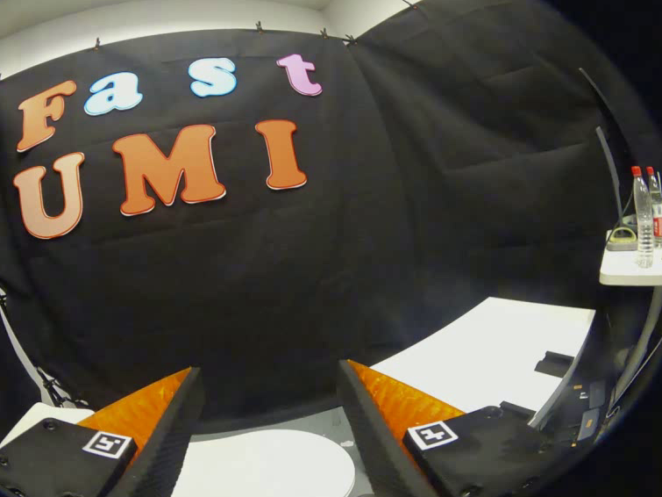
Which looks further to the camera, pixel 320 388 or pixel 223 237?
pixel 320 388

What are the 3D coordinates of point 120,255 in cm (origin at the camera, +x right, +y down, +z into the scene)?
(-77.7, 2.5, 86.4)

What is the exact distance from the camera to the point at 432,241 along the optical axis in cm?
142.6

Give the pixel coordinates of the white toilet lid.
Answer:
(259, 481)

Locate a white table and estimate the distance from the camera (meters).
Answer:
[497, 348], 0.617 meters

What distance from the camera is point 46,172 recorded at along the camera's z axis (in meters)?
0.658

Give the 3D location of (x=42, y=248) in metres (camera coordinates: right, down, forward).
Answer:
(-1.105, -0.008, 0.695)

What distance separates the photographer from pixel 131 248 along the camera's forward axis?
2.891 ft

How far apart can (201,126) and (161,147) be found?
18.5cm

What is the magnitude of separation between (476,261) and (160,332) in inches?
58.40

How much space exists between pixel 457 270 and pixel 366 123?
963 millimetres

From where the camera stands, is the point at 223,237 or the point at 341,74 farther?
the point at 341,74

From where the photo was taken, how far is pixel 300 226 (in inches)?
47.62

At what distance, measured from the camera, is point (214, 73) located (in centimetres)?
97.7

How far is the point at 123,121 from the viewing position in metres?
0.803

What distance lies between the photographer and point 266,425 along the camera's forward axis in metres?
1.273

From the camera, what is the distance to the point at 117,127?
0.794m

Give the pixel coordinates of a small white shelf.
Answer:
(637,275)

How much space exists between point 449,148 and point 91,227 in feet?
5.224
